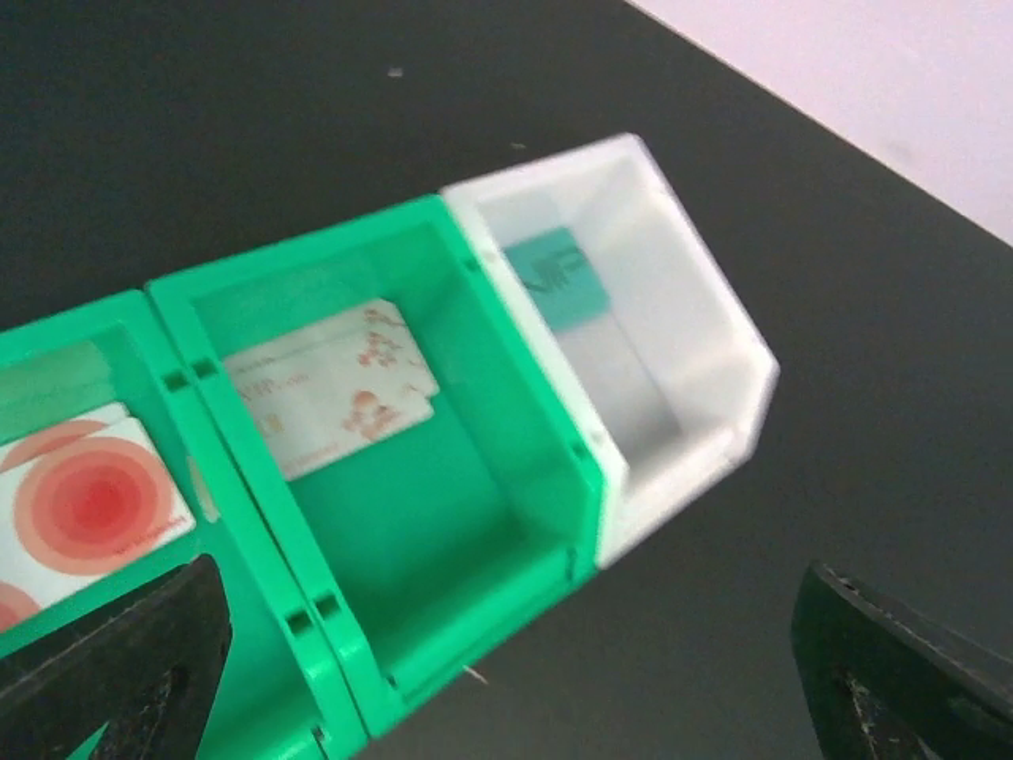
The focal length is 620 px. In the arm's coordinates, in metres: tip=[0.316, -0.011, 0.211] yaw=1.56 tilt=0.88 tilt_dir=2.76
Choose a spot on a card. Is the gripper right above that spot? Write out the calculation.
Card: pixel (97, 502)
Going straight down, the gripper lands at: (363, 606)
Gap right in the picture ≈ -0.095 m
Gap up in the picture ≈ 0.038 m
Picture right, in the arm's axes = (cos(yaw), sin(yaw)) = (cos(1.56), sin(1.56)) = (0.011, 1.000)
Picture up, in the arm's axes = (-sin(yaw), cos(yaw)) = (-1.000, 0.011)
Move = gap right · picture right + gap up · picture up = -0.095 · (0.011, 1.000) + 0.038 · (-1.000, 0.011) = (-0.039, -0.095) m
Goal = tip + move = (0.316, -0.011) + (-0.039, -0.095) = (0.277, -0.106) m
Length of the move = √((-0.039)² + (-0.095)²) = 0.103 m
Lined up (within 0.02 m)? 0.103 ≥ 0.02, so no
